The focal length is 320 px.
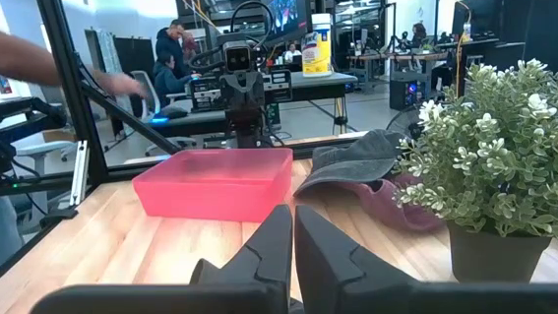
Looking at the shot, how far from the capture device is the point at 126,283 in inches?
15.03

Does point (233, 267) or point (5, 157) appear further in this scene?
point (5, 157)

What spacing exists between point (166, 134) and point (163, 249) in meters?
0.733

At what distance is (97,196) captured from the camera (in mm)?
663

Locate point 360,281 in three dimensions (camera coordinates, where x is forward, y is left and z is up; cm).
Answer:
(5.9, -1.5, -2.3)

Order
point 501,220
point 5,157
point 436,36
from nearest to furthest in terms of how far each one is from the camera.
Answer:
1. point 501,220
2. point 5,157
3. point 436,36

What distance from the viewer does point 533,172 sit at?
0.755ft

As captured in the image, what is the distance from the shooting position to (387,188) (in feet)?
1.477

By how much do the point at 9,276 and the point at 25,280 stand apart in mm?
32

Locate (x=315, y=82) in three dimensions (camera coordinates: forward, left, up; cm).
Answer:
(110.0, -12.2, 25.4)

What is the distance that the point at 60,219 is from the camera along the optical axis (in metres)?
0.569

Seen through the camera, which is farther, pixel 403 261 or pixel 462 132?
pixel 403 261

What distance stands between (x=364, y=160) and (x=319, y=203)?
10.6 centimetres

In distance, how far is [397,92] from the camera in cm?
505.3

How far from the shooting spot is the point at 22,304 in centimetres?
35.8

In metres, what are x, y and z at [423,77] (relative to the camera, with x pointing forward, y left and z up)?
(4.848, -2.139, 1.179)

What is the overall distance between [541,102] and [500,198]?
0.244 feet

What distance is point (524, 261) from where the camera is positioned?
0.932ft

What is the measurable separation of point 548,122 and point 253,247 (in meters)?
0.262

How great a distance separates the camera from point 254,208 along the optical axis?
1.631 feet

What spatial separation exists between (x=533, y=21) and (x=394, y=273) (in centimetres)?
547.0

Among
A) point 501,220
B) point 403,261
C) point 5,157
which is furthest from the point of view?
point 5,157
